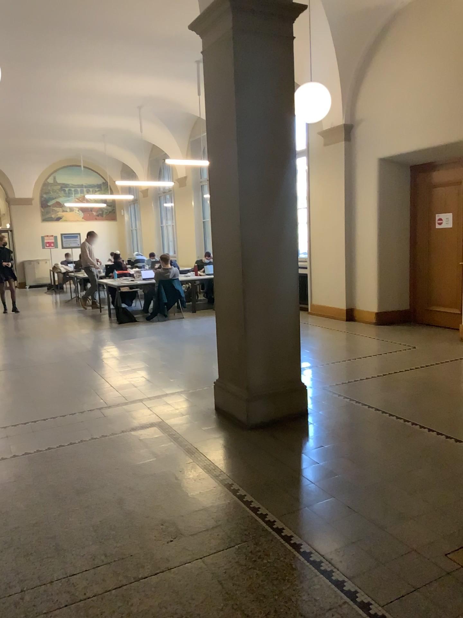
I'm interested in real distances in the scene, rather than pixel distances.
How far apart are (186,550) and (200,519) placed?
284 mm

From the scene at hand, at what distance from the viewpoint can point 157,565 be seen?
2.46m

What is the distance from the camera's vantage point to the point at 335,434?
3898 mm

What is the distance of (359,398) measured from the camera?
463 centimetres

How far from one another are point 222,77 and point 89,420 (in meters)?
3.04

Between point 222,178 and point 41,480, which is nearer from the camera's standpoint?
point 41,480

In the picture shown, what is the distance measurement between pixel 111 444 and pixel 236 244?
1.83m

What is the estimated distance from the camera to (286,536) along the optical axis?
8.66 feet

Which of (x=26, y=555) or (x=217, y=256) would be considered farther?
(x=217, y=256)

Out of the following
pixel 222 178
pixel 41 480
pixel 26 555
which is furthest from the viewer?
pixel 222 178

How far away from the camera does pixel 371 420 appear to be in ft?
13.6

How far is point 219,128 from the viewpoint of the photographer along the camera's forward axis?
404cm

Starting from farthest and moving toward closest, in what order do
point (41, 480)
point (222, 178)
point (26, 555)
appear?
point (222, 178), point (41, 480), point (26, 555)

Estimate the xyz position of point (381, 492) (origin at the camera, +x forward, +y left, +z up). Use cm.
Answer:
(302, -89, -112)

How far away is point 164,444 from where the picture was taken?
388cm

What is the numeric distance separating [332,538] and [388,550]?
0.27 meters

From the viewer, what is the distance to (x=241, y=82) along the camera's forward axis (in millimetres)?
3883

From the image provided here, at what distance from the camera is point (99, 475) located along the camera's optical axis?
11.2ft

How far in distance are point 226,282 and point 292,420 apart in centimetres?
126

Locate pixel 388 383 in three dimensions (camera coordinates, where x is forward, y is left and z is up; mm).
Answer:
(4973, -1535, -793)

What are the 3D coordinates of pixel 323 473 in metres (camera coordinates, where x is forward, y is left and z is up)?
(3.30, -0.60, -1.10)

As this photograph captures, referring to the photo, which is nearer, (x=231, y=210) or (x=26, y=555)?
(x=26, y=555)

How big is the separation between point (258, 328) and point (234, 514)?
5.34 feet
